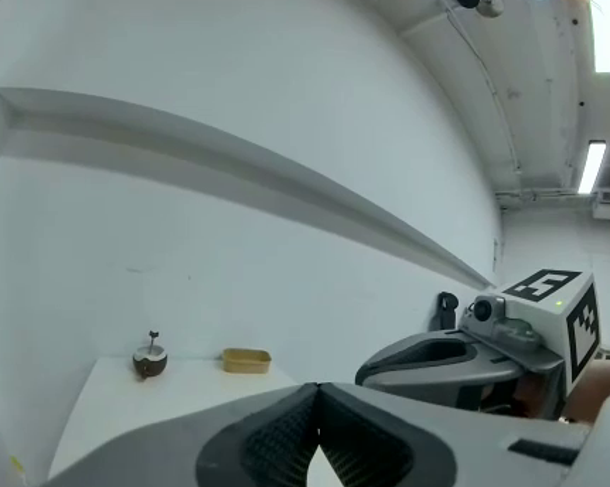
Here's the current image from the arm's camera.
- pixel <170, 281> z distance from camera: 0.644 meters
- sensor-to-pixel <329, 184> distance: 0.900 meters
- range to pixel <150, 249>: 0.617 meters
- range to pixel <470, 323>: 0.154 meters
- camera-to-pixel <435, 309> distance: 1.708 meters
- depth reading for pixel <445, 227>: 1.530 meters
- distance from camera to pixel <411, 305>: 1.453 meters
